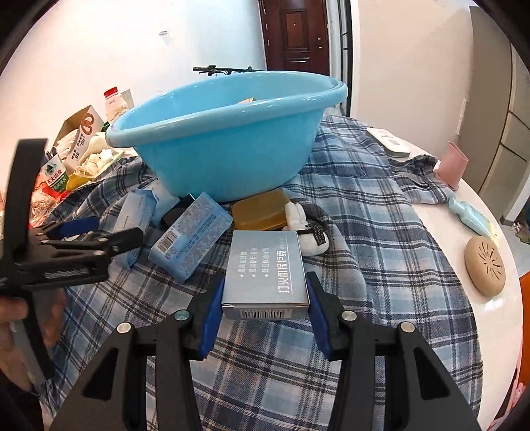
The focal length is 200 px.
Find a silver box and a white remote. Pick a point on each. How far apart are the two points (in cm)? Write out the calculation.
Silver box: at (265, 269), depth ≈ 11.6 cm
White remote: at (389, 141), depth ≈ 29.9 cm
Offset across the image ≈ 28.8 cm
Depth offset = 29.9 - 11.6 = 18.3 cm
Distance = sqrt(offset across the image^2 + depth offset^2) = sqrt(28.8^2 + 18.3^2) = 34.1 cm
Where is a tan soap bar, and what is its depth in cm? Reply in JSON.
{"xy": [260, 210], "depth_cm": 20.0}
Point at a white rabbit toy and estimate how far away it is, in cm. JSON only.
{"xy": [306, 228], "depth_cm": 17.6}
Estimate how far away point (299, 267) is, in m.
0.118
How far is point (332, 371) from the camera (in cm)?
11.1
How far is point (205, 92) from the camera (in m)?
0.310
